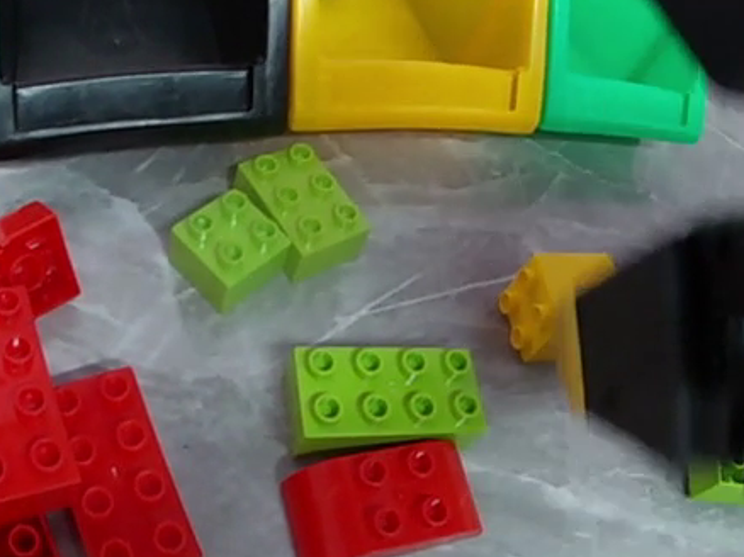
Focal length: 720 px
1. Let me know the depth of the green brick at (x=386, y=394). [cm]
23.4 cm
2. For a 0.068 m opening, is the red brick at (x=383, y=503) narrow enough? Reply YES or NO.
YES
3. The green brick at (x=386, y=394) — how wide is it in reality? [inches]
1.3 in
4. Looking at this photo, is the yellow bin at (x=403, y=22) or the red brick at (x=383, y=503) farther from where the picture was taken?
the yellow bin
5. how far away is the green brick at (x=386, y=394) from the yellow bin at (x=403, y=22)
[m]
0.236 m
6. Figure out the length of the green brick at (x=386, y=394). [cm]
6.6 cm
